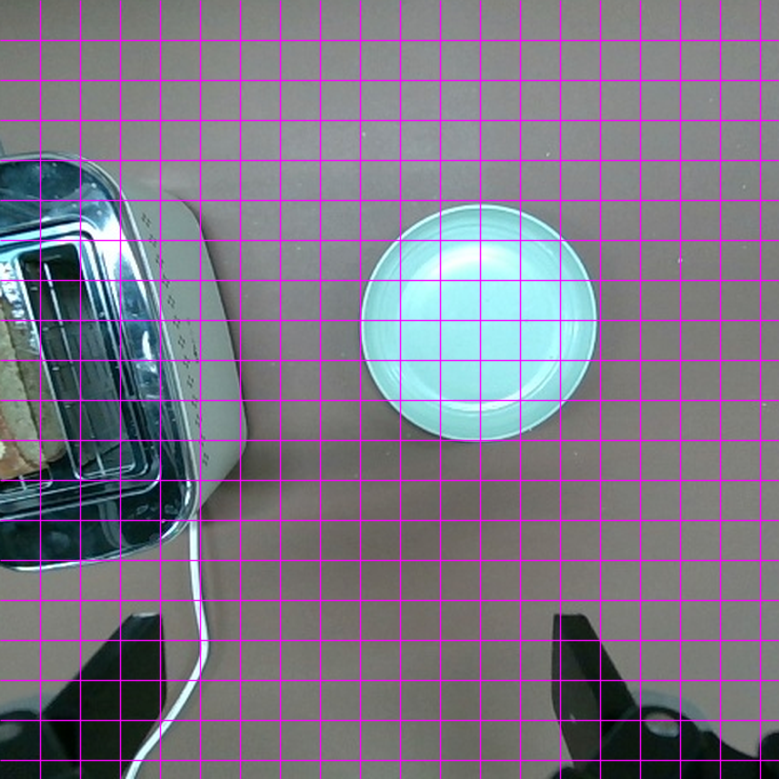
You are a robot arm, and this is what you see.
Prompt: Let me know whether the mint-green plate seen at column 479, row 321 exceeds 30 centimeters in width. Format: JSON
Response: {"estimate": false}

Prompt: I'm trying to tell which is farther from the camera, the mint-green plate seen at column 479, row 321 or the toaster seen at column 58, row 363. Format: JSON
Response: {"estimate": "mint-green plate"}

